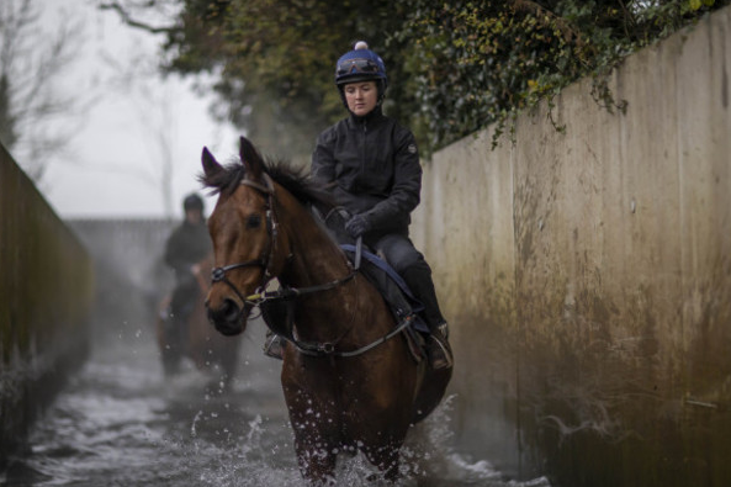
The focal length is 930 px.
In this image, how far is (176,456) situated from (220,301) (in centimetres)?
440

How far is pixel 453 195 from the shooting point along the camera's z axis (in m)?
8.96

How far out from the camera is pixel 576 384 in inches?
243

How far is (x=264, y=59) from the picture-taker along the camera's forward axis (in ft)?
41.2

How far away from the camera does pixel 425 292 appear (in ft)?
19.5

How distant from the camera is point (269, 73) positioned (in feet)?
47.4

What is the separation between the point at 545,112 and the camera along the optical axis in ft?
21.9

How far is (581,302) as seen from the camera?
610 centimetres

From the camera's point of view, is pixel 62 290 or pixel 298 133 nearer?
pixel 62 290

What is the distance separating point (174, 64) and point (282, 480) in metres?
12.0

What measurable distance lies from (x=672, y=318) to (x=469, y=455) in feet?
12.6

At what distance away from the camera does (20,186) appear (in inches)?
376

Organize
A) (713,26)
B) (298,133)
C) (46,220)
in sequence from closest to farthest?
(713,26) < (46,220) < (298,133)

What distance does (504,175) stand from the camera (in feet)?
24.8

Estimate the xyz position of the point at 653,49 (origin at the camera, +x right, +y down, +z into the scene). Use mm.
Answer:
(1581, -1061, 5110)

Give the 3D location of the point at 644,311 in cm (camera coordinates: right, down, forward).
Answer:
(157, 38, 524)

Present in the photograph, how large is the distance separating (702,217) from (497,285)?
3.27 meters

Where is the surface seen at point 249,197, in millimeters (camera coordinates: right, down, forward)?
(-591, -233, 4727)

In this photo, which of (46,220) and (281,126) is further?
(281,126)

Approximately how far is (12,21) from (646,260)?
942 inches

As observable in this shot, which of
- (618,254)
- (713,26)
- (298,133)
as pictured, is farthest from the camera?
(298,133)

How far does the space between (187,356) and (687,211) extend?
10.4 metres

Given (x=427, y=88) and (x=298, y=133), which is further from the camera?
(x=298, y=133)
